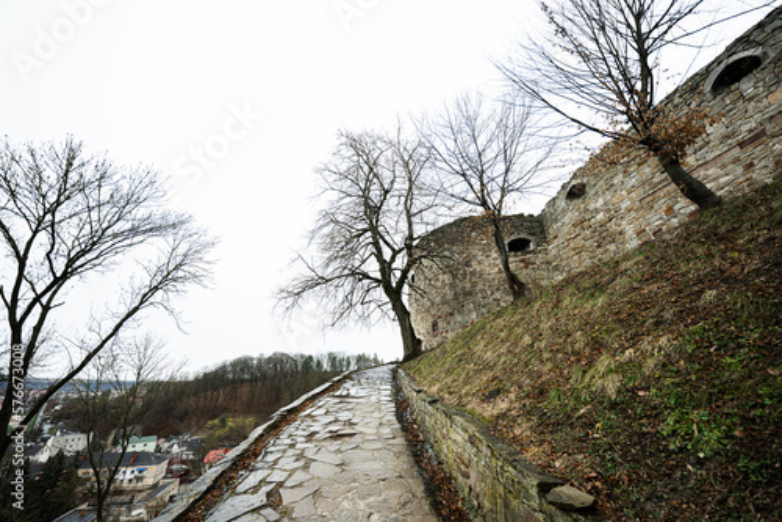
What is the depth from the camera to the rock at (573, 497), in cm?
145.9
